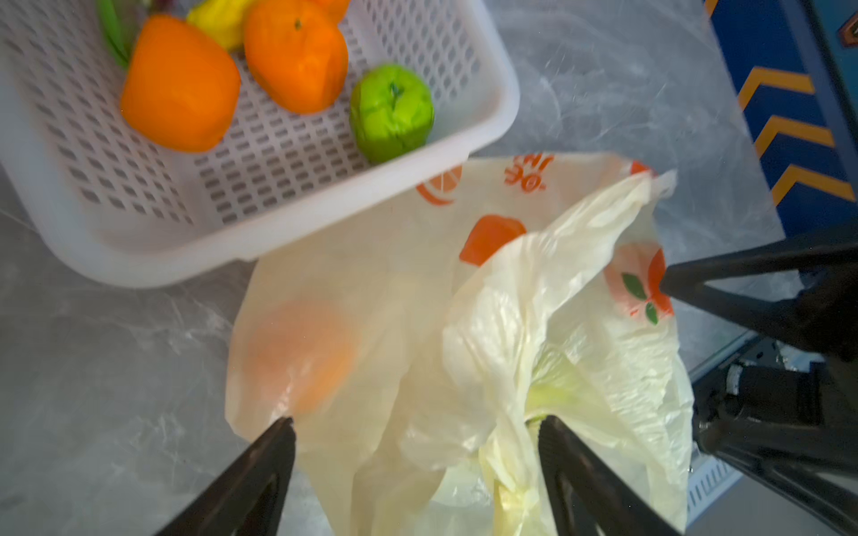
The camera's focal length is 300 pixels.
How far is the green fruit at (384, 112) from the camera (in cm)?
22.9
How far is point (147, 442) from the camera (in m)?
0.208
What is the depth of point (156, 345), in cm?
21.6
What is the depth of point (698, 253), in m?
0.404
